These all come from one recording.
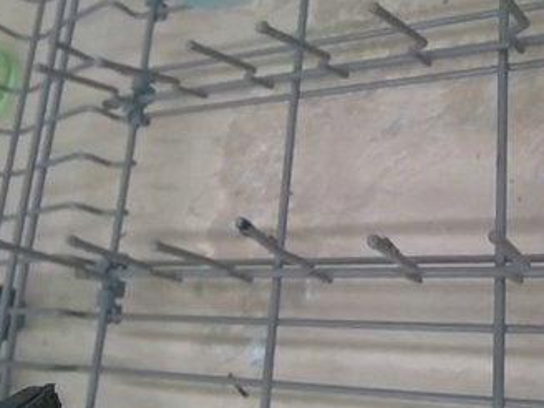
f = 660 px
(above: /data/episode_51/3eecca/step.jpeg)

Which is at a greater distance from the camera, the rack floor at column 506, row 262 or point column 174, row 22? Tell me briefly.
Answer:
Point column 174, row 22 is further.
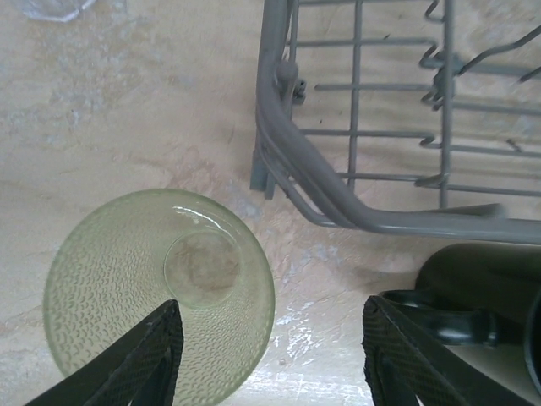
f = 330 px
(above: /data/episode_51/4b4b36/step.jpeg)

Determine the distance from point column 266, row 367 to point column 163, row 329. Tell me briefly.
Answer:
roughly 6.3 inches
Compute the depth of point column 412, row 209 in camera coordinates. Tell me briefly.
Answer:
Approximately 9.4 inches.
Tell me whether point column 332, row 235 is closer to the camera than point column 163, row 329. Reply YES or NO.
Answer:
NO
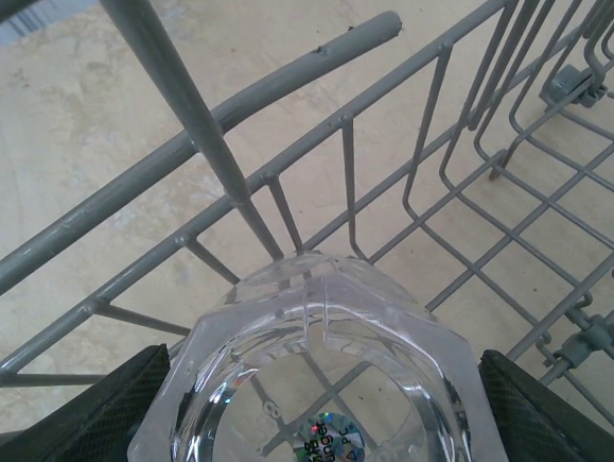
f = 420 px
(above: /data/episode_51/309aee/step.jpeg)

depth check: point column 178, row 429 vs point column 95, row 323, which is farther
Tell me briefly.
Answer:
My answer is point column 95, row 323.
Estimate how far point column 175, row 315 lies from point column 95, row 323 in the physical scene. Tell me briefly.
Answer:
Roughly 2.1 inches in a straight line.
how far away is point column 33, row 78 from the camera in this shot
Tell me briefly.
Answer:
The depth is 14.0 inches.
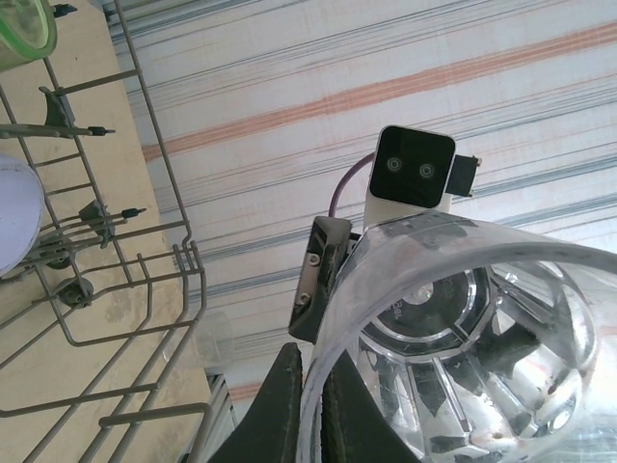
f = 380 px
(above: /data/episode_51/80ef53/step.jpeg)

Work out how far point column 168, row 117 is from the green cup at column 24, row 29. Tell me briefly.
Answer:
It's about 19.0 inches.
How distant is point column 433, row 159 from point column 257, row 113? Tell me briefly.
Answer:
Close to 22.2 inches.
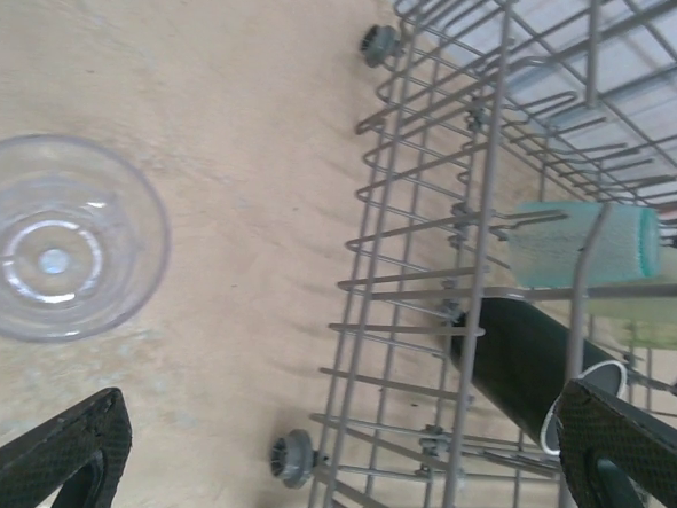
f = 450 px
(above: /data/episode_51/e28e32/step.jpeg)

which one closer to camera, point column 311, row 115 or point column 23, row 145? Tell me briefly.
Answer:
Point column 23, row 145 is the nearer one.
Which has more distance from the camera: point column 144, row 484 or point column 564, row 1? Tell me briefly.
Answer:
Looks like point column 564, row 1.
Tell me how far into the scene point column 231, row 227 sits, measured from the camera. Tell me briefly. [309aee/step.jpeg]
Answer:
11.4 inches from the camera.
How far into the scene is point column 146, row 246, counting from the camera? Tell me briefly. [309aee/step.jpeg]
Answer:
It's about 11.4 inches away.
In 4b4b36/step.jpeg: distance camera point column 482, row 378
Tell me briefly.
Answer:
The depth is 2.2 inches.
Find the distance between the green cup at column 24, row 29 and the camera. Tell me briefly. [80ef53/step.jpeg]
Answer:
Approximately 9.9 inches.
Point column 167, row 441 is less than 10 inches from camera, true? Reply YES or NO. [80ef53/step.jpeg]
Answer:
NO
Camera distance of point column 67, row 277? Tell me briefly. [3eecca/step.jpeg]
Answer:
About 17.3 inches from the camera.
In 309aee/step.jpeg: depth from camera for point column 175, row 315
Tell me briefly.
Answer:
Estimated at 10.7 inches.
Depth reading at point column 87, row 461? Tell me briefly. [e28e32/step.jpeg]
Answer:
Around 3.2 inches.
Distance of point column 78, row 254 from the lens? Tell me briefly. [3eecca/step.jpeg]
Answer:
Looks like 17.3 inches.
